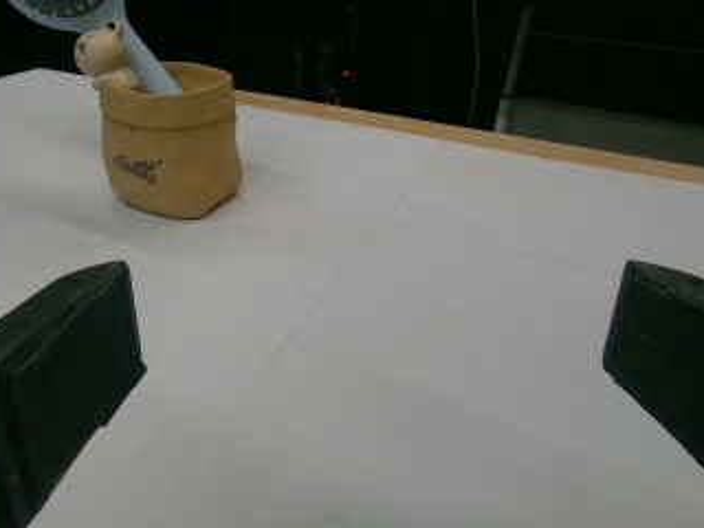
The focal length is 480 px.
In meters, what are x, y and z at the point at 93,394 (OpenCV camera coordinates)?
(-0.039, 0.020, 0.070)

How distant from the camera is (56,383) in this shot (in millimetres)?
61

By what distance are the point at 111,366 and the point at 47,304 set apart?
14 millimetres

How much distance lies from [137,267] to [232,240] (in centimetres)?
5.3

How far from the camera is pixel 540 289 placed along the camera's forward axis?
245mm

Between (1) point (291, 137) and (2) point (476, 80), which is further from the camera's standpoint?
(2) point (476, 80)

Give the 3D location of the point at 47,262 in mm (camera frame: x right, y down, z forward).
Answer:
(-164, -1, 249)

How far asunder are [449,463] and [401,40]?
5.944 ft

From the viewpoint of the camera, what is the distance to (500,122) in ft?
5.267

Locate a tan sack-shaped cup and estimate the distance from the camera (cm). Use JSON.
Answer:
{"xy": [172, 144], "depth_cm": 26.1}

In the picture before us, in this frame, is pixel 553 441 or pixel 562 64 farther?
pixel 562 64

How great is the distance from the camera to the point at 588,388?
194 mm

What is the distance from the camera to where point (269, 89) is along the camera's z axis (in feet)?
5.044

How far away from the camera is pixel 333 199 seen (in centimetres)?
31.9

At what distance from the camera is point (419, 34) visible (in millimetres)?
1686

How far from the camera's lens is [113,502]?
14.7 cm

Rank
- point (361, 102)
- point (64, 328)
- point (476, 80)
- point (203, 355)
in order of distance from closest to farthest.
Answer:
point (64, 328) < point (203, 355) < point (476, 80) < point (361, 102)

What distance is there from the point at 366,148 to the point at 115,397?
340 mm
